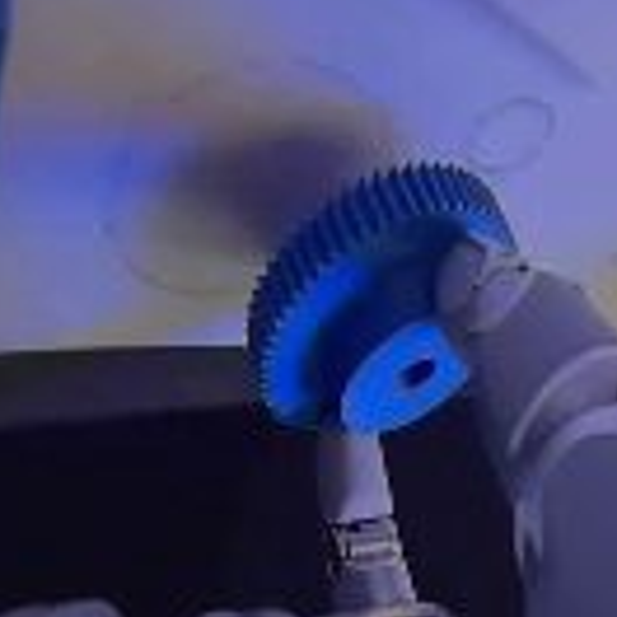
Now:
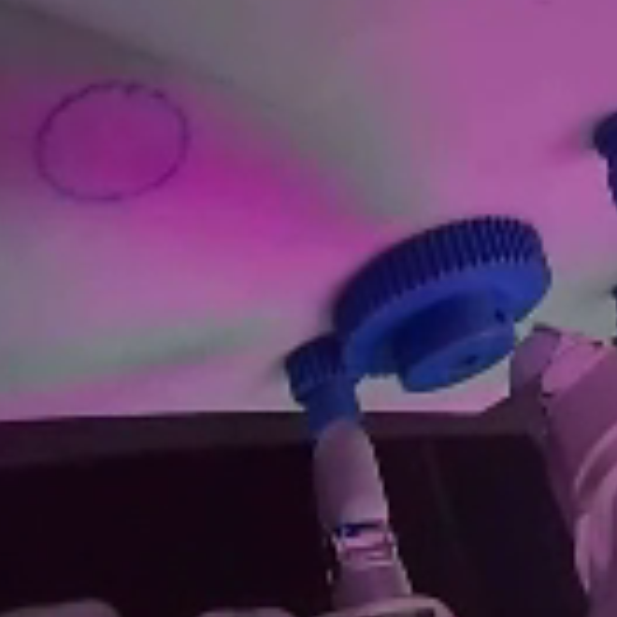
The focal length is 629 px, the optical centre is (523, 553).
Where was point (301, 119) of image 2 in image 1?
[606, 121]
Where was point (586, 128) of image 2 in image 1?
out of view
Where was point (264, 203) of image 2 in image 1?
[566, 177]
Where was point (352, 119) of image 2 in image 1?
out of view
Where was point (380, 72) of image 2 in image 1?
out of view
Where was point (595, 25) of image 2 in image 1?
out of view
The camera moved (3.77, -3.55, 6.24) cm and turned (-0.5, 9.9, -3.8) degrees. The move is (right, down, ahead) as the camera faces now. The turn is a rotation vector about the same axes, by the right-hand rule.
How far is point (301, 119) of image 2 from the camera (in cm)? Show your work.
Match in image 1: (606, 121)
Lens distortion: too large to triangulate
Depth ~ 8.9 cm
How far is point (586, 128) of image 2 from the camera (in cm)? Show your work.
Match in image 1: out of view, so can't triangulate
Depth ~ 12.4 cm
